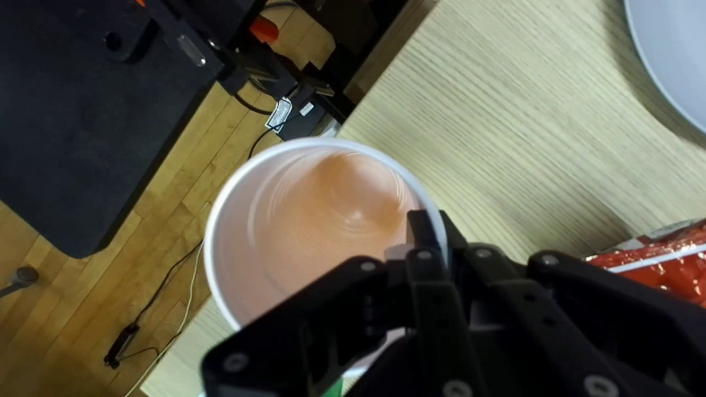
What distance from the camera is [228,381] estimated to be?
0.081 meters

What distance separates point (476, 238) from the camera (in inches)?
12.08

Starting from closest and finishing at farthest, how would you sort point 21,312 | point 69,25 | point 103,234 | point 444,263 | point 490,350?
point 490,350 → point 444,263 → point 69,25 → point 103,234 → point 21,312

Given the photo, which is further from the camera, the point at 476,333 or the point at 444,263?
the point at 444,263

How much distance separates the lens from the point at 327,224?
0.827 ft

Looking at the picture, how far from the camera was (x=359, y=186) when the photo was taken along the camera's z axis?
0.261 m

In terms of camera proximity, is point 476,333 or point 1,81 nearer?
point 476,333

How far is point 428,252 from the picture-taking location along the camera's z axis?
12.9cm

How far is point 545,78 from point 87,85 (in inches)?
12.31

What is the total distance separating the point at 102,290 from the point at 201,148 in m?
0.613

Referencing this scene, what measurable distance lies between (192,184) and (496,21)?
3.502 feet

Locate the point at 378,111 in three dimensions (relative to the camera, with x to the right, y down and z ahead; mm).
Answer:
(17, -65, 302)

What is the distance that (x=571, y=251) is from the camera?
0.297 metres

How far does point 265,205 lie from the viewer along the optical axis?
201 millimetres

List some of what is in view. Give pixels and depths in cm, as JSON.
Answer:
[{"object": "cup", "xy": [309, 231], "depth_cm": 23.8}]

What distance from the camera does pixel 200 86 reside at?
268mm

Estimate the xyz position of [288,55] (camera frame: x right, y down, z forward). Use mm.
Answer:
(-170, -362, 1026)

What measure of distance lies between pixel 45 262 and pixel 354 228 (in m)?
1.483
